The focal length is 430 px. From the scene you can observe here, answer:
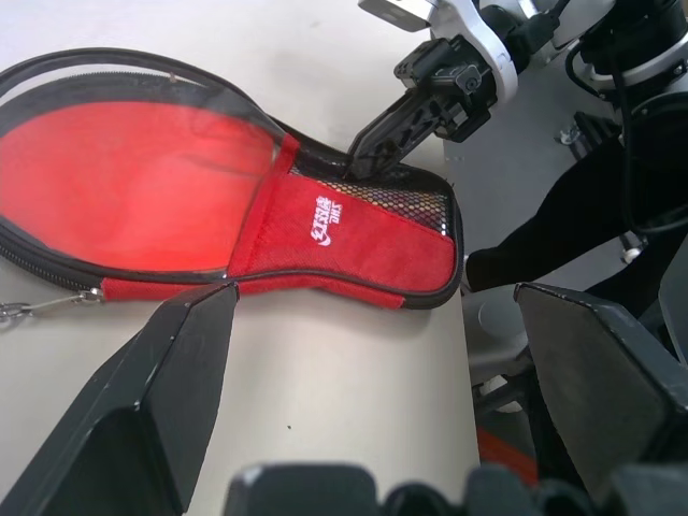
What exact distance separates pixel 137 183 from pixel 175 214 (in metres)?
0.028

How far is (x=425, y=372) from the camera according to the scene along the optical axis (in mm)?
218

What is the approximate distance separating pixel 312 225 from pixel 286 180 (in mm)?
37

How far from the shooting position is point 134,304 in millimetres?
199

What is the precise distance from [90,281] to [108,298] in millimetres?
10

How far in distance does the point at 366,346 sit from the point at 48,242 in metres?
0.156

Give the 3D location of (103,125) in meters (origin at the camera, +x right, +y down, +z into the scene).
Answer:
(-0.135, -0.074, 0.239)

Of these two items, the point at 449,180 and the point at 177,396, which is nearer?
the point at 177,396

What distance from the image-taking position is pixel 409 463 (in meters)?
0.188

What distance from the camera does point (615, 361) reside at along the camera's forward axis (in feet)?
0.221

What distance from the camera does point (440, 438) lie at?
0.198m

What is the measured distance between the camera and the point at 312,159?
0.278m

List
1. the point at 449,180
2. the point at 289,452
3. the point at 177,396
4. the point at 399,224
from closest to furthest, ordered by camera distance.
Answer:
the point at 177,396
the point at 289,452
the point at 399,224
the point at 449,180

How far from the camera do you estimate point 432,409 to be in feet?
0.678

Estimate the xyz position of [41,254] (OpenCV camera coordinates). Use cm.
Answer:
(-13.0, -0.1, 18.2)

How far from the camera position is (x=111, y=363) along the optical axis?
0.210 ft

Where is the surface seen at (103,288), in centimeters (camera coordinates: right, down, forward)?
(-10.3, 1.4, 18.3)

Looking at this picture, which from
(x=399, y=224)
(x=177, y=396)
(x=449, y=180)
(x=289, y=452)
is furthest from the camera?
(x=449, y=180)

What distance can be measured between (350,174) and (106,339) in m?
0.166

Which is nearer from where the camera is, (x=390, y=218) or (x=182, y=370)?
(x=182, y=370)

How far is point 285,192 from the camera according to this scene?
0.243 metres

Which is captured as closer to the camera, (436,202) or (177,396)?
(177,396)

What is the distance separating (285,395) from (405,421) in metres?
0.058
